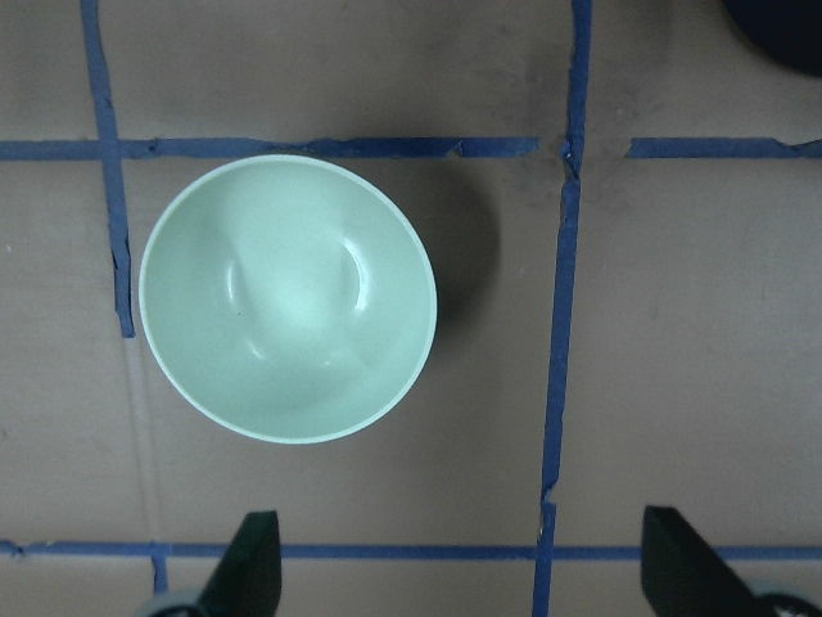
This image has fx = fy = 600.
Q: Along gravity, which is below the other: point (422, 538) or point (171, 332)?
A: Point (422, 538)
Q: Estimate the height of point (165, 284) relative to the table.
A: 1.6 inches
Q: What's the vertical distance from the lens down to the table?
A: 12.3 inches
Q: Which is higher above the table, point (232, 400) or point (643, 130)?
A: Point (232, 400)
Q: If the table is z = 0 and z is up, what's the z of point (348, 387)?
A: 1.1 inches
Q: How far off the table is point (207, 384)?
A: 1.6 inches
